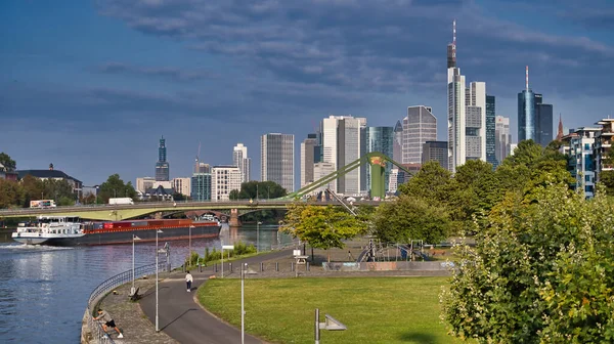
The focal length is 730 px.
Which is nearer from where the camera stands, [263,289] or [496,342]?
[496,342]

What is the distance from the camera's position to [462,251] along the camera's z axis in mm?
24062

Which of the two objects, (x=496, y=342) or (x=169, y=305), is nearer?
(x=496, y=342)

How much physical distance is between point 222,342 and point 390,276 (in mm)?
33740

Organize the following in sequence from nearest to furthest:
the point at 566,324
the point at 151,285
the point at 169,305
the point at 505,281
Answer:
the point at 566,324 → the point at 505,281 → the point at 169,305 → the point at 151,285

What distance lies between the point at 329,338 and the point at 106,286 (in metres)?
29.1

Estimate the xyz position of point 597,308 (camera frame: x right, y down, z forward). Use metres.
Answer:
(7.04, 3.31, 17.62)

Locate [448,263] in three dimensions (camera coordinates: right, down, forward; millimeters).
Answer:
(5038, 3255, 25828)

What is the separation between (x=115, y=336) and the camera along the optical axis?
41.1 metres

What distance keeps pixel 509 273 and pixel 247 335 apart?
73.8 feet

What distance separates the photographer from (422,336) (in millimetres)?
39594

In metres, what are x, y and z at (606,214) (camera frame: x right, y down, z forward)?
(8.57, 1.22, 20.81)

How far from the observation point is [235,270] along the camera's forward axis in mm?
77125

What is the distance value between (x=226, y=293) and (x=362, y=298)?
36.4 feet

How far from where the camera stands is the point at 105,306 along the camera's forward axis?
5216cm

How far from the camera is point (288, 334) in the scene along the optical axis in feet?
134

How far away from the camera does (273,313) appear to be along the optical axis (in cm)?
4784

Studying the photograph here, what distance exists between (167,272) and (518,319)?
5865cm

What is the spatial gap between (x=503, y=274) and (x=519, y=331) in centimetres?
204

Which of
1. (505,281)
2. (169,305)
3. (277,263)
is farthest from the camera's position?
(277,263)

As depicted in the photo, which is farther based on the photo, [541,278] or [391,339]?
[391,339]

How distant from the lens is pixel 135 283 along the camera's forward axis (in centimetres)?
6562

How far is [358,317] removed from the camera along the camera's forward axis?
4581 cm
